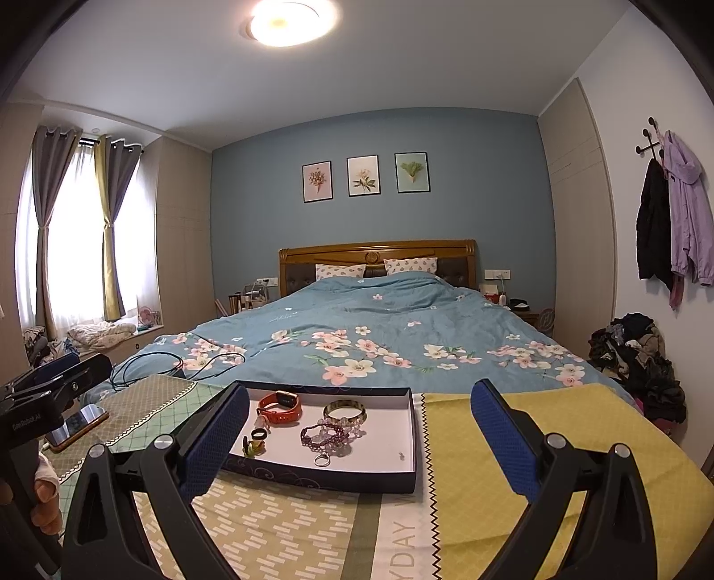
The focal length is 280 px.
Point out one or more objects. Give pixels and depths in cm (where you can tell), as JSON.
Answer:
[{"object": "orange watch", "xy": [279, 408]}, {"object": "yellow cloth", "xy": [589, 424]}, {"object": "purple bead bracelet", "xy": [330, 435]}, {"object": "phone", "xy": [78, 426]}, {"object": "gold bangle", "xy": [345, 411]}, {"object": "dark blue tray", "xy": [321, 480], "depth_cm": 23.2}]

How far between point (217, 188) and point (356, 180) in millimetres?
1658

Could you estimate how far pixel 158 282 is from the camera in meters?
2.05

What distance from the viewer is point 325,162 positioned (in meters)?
2.38

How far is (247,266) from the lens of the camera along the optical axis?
2.73m

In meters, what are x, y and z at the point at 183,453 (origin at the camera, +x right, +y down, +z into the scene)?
(-0.051, 0.042, 0.060)

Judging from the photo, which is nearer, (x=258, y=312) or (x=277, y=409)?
(x=277, y=409)

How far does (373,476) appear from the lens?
0.22 metres

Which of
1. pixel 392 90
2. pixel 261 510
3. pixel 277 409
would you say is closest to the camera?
pixel 261 510

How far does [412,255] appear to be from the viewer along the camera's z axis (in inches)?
89.90

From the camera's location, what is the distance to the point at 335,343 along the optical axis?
0.88m

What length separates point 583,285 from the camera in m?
1.64

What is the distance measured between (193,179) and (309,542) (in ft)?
10.64

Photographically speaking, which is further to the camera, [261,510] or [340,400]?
[340,400]

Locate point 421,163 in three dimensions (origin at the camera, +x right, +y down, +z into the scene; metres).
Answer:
(0.579, -1.335, 2.207)

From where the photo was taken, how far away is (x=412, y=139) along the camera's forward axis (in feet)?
7.15

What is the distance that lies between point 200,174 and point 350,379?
3048 millimetres

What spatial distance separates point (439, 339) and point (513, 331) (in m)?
0.34
